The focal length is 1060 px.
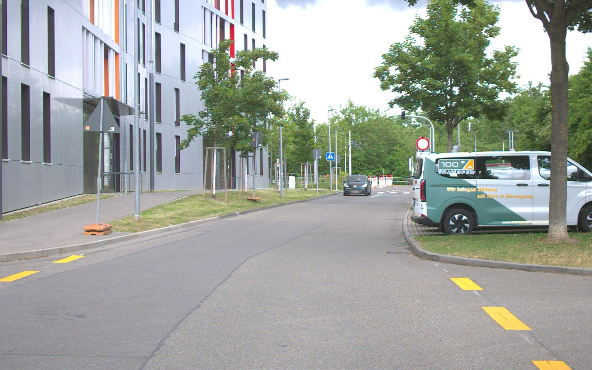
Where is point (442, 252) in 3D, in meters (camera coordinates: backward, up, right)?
(-19.11, -1.28, 2.68)

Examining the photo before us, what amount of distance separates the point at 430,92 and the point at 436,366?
126 feet

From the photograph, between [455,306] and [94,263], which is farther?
[94,263]

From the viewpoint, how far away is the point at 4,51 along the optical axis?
90.6 feet

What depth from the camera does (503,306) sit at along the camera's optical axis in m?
11.6

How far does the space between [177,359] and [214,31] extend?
61703mm

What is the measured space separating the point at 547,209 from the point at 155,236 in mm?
8953

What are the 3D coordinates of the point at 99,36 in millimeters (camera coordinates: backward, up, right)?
(-41218, 5612, -7609)

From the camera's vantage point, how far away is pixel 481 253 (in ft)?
60.8

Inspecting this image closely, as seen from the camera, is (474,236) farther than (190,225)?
No

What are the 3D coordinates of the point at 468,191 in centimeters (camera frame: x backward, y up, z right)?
(-2397, -22, 396)

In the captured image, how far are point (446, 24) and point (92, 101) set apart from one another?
15.8 meters

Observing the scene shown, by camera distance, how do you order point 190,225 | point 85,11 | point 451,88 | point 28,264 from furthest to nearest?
point 451,88 → point 85,11 → point 190,225 → point 28,264

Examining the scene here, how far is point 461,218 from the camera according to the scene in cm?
2396

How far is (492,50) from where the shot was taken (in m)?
45.3

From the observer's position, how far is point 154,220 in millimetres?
28357

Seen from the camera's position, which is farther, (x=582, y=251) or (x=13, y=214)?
(x=13, y=214)

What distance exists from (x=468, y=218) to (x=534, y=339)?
14.7m

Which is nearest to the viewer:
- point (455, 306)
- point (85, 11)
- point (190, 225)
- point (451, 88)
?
point (455, 306)

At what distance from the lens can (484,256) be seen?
709 inches

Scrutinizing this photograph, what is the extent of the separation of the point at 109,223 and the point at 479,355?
19089mm

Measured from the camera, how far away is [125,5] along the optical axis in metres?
47.9

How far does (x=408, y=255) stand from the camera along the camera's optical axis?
1992 centimetres
